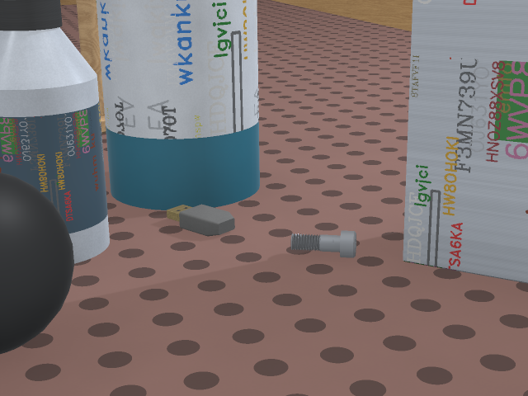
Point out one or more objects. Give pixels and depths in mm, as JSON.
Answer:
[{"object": "USB stick", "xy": [202, 219], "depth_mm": 420}]

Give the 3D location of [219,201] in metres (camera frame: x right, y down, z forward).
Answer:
(-0.024, 0.002, 0.465)

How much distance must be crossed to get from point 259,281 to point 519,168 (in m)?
0.119

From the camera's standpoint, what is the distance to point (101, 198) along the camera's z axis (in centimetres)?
39.7

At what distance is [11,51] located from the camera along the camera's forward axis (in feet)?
1.196

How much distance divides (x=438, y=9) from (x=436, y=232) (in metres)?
0.096

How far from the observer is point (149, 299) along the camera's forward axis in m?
0.351

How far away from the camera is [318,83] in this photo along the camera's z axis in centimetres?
81.8

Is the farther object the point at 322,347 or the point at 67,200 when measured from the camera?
the point at 67,200

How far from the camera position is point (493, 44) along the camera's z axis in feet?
1.112

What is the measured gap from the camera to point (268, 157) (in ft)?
1.840

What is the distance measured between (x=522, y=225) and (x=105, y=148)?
326mm

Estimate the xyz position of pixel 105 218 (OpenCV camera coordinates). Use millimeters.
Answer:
(-76, 10, 404)

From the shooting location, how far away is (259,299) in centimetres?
35.0

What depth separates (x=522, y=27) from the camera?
33.2cm

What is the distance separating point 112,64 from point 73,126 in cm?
8.6

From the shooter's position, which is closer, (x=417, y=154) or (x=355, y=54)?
(x=417, y=154)
